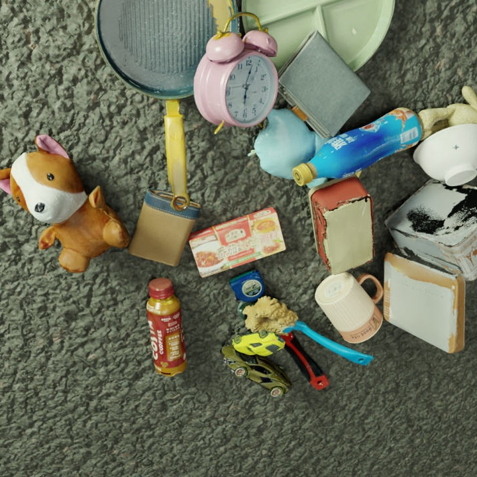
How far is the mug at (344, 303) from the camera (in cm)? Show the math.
Edge pixels: (348, 272), (349, 342)
Actual size ~ 12.6 cm
Apparent size = sqrt((349 - 348)**2 + (342 - 272)**2) = 70 px
Focal length ~ 610 px
Distance = focal length * actual size / apparent size = 610 * 12.6 / 70 = 109.8 cm
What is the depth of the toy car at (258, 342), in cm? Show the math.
Edge pixels: (231, 343), (285, 343)
Actual size ~ 9.3 cm
Apparent size = 285 - 231 = 54 px
Distance = focal length * actual size / apparent size = 610 * 9.3 / 54 = 105.1 cm
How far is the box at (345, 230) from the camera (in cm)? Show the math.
Edge pixels: (334, 179), (347, 271)
Actual size ~ 15.0 cm
Apparent size = sqrt((347 - 334)**2 + (271 - 179)**2) = 93 px
Distance = focal length * actual size / apparent size = 610 * 15.0 / 93 = 98.4 cm
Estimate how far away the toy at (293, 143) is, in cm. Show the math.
Edge pixels: (302, 120), (265, 171)
Actual size ~ 9.9 cm
Apparent size = sqrt((302 - 265)**2 + (171 - 120)**2) = 63 px
Distance = focal length * actual size / apparent size = 610 * 9.9 / 63 = 95.9 cm
